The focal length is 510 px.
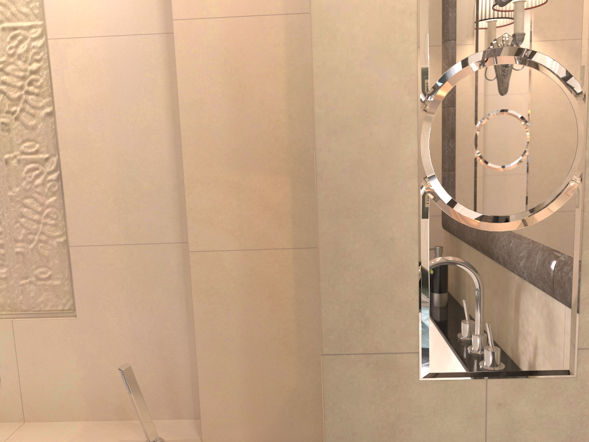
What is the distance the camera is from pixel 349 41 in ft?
2.11

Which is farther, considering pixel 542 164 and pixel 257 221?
pixel 257 221

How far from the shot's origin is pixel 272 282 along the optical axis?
58.0 inches

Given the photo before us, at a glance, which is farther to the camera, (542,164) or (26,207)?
(26,207)

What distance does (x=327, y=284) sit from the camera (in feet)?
2.26

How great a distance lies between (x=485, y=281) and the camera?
68cm

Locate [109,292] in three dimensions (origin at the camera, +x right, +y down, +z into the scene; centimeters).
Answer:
(-60, 23, 165)

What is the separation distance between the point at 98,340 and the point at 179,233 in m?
0.46

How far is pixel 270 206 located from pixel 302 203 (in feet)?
0.31

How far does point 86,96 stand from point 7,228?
512mm

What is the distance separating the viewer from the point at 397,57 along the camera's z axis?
0.64 metres

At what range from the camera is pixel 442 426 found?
2.34 ft

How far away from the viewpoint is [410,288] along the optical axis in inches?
27.0

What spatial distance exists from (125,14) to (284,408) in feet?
4.18

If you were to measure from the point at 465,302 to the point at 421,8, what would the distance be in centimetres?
38

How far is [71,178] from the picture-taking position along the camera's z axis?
161 centimetres

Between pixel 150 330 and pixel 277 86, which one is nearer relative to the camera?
pixel 277 86

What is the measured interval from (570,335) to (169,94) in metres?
1.27

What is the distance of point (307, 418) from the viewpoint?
153 centimetres

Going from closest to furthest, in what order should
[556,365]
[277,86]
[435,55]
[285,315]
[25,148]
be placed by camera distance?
[435,55], [556,365], [277,86], [285,315], [25,148]

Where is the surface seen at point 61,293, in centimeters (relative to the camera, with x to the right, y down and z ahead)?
(-77, 24, 169)

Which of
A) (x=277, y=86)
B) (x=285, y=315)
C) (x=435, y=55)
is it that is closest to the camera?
(x=435, y=55)

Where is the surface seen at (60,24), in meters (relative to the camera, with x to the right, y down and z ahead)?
(-0.71, -0.59, 1.54)
